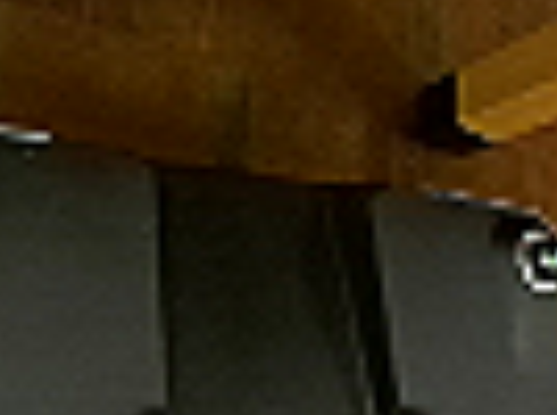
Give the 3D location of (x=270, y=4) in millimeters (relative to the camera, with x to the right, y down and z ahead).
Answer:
(-14, -269, 1005)

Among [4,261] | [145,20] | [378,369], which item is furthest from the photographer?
[145,20]

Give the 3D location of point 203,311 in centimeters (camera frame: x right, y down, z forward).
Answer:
(-5.7, 7.8, 56.1)

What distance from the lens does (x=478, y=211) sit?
2.297ft

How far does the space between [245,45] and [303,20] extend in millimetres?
105

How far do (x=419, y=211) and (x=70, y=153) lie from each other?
0.306 meters

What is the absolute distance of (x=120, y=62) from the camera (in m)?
0.865

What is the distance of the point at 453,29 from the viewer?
3.834 feet

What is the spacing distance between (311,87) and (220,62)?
136 mm

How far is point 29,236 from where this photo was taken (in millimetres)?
478

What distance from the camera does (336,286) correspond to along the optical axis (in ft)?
2.096

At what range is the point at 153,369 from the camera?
0.491 meters

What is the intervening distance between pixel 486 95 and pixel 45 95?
0.552 m

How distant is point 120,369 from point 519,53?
0.699 metres

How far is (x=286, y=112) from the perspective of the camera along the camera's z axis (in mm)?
981

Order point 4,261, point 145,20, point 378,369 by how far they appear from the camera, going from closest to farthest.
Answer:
point 4,261 → point 378,369 → point 145,20

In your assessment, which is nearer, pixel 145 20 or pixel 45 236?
pixel 45 236

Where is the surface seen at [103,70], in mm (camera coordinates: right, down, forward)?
(-202, -159, 852)

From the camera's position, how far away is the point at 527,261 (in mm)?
702

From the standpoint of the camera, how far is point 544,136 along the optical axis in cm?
123.1

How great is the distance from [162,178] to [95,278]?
0.405 ft

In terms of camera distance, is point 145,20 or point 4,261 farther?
point 145,20
